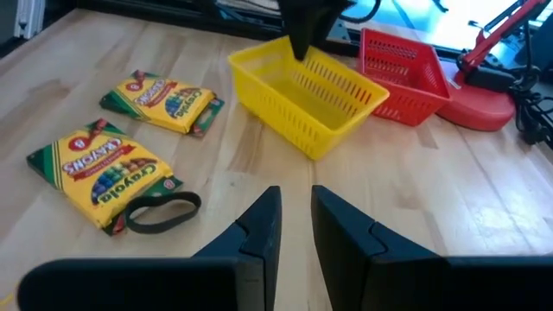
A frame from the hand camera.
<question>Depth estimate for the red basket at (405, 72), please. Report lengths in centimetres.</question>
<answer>Estimated at 45.2 cm.</answer>
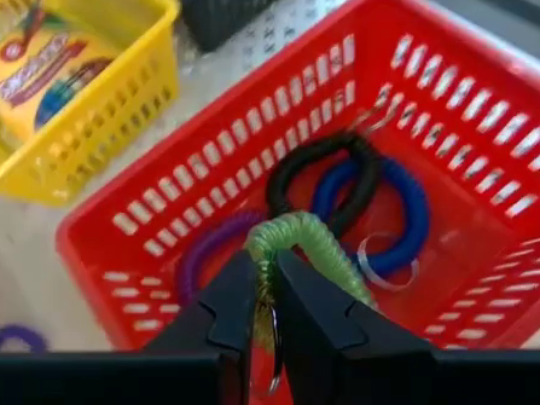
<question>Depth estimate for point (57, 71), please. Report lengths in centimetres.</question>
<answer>Estimated at 20.8 cm.</answer>
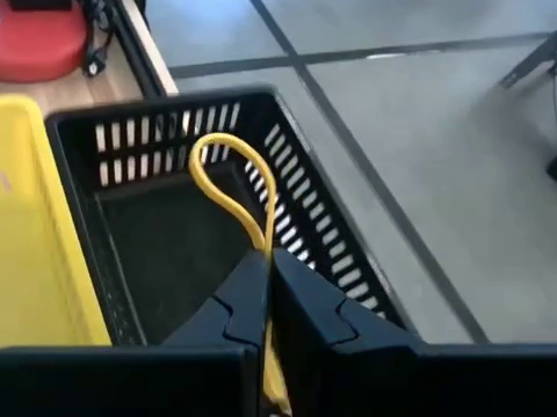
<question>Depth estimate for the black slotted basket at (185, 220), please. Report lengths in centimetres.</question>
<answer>Estimated at 20.1 cm.</answer>
